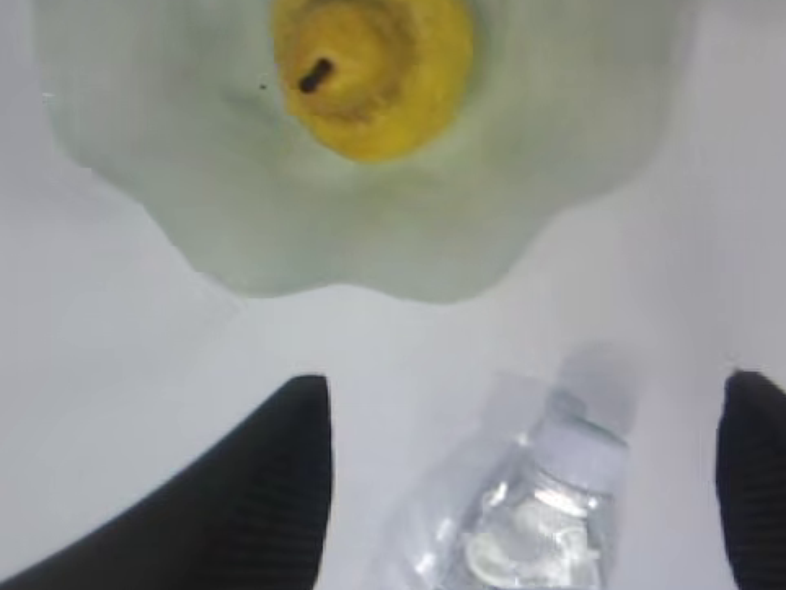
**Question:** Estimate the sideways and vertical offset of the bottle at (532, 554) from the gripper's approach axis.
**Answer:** right 0.4 cm; down 12.6 cm

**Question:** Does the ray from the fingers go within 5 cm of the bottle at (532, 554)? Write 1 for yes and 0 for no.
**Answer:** 0

